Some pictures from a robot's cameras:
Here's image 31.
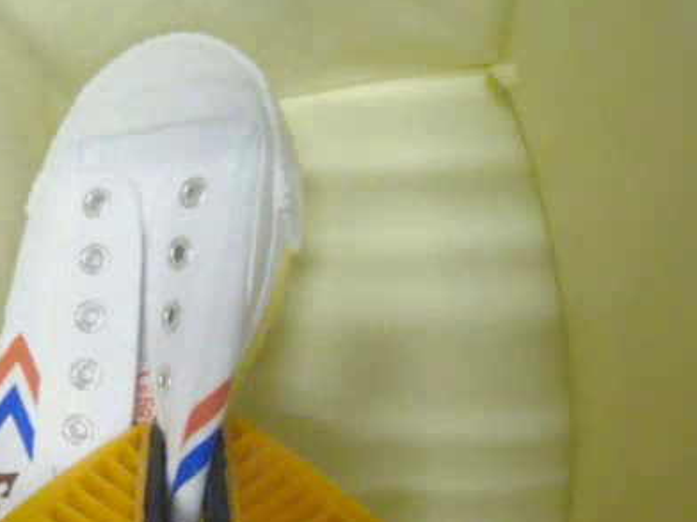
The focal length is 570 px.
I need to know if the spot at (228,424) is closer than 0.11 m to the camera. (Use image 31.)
no
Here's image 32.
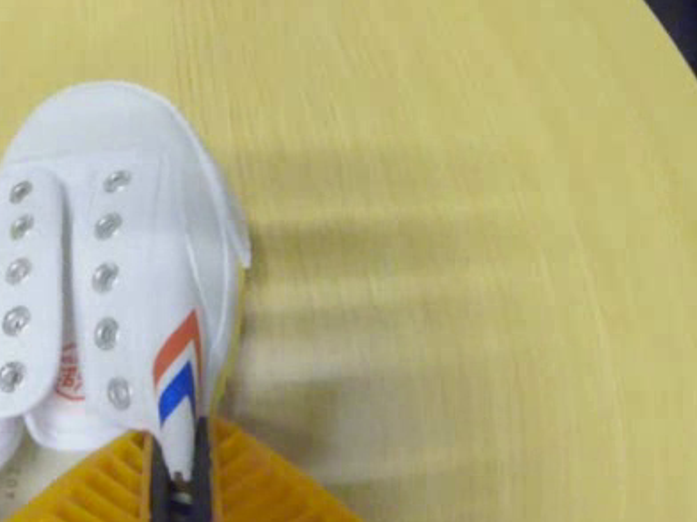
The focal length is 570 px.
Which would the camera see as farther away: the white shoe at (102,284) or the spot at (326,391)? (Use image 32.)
spot at (326,391)
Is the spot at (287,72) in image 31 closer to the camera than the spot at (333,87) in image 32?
yes
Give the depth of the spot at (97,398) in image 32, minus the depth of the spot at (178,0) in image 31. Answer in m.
-0.030
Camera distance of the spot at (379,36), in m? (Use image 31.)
0.200
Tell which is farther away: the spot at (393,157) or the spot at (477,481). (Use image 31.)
spot at (393,157)
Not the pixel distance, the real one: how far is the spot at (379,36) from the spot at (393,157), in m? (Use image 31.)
0.057
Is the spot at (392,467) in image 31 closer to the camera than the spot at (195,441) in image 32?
no
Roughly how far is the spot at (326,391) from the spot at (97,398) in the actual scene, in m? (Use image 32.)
0.088
